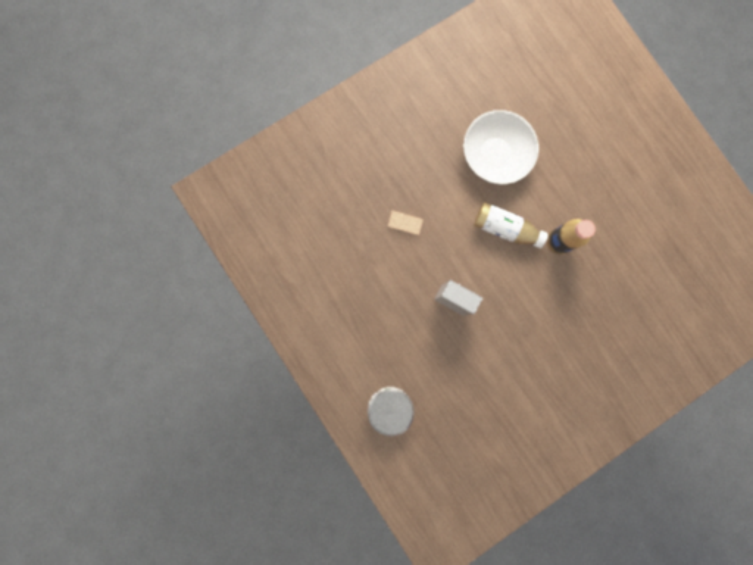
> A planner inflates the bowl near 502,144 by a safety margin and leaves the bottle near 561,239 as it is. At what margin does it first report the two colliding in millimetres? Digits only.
118
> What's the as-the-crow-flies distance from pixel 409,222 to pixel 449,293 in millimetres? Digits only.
179
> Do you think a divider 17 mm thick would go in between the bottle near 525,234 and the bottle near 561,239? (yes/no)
no
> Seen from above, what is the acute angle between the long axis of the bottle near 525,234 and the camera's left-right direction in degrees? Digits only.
22
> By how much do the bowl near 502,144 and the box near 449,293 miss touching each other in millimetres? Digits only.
217
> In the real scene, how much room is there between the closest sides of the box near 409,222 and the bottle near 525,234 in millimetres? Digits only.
100
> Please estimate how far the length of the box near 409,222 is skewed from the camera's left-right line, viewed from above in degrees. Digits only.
16
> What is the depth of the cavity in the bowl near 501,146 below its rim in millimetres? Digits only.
38
